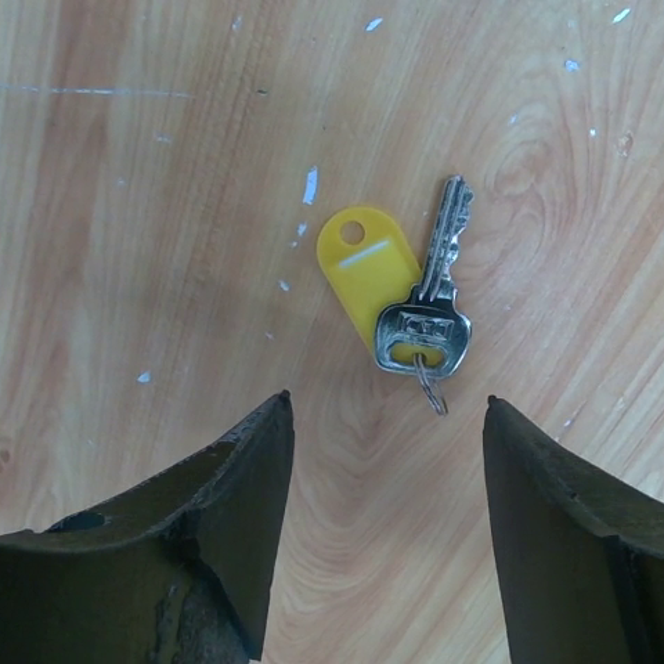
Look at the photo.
- aligned with the yellow tag within 5 centimetres?
1: Yes
2: No
- 1
- How much more must the gripper move forward for its fingers to be level with the key?
1: 2 centimetres
2: 1 centimetre
- 1
